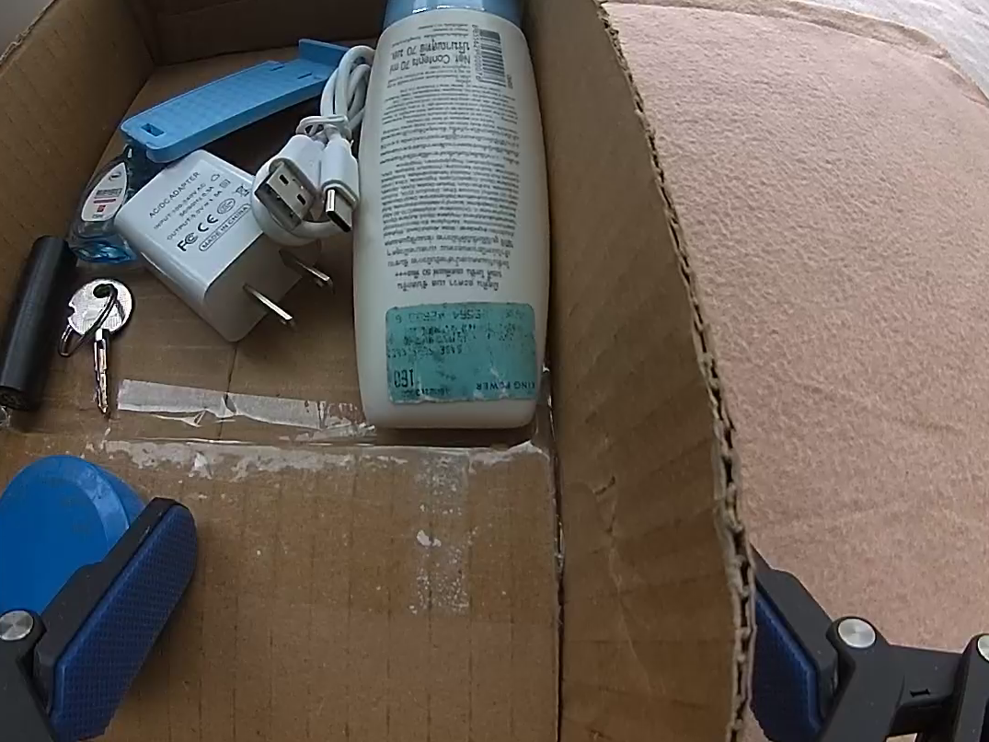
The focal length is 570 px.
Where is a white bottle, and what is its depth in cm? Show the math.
Pixel: (450, 212)
Endpoints: (360, 196), (546, 196)
Apparent size = 546 − 360 = 186 px
Actual size ≈ 3.7 cm
Depth = focal length × actual size / apparent size = 570 × 3.7 / 186 = 11.3 cm
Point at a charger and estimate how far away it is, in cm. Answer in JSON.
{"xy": [189, 220], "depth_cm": 11.6}
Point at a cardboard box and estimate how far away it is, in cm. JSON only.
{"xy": [440, 665], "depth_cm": 8.7}
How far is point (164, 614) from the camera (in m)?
0.085
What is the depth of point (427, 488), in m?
0.102
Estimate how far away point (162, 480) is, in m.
0.107
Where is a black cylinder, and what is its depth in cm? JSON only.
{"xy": [36, 316], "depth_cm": 11.9}
